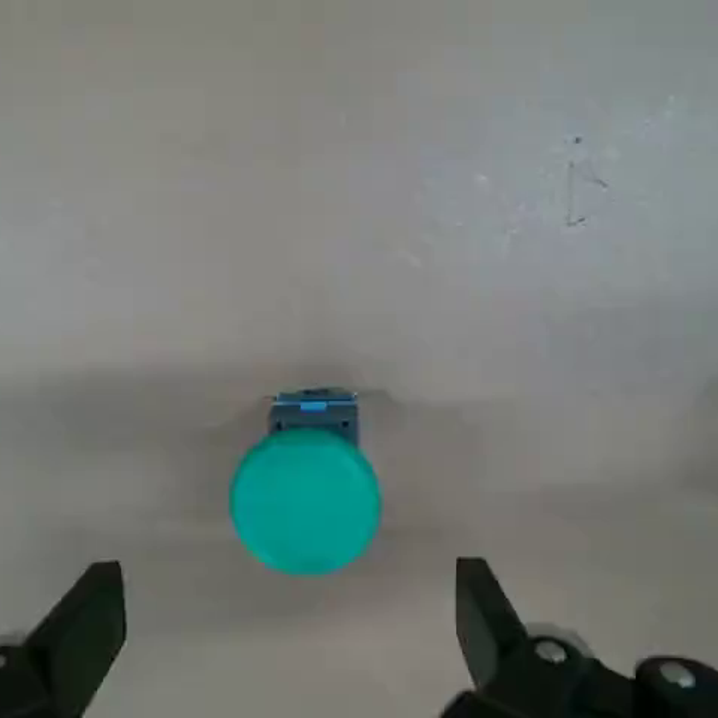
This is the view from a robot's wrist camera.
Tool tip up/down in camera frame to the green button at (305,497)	up
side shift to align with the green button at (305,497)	right 3 mm
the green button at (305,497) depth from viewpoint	148 mm
